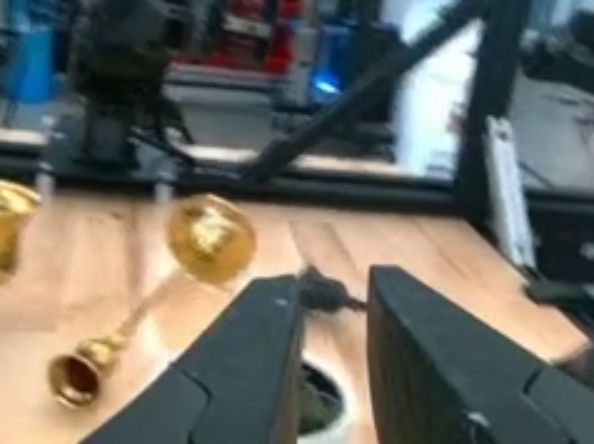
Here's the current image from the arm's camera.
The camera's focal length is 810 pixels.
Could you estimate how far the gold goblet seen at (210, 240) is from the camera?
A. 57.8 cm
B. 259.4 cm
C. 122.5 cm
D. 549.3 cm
A.
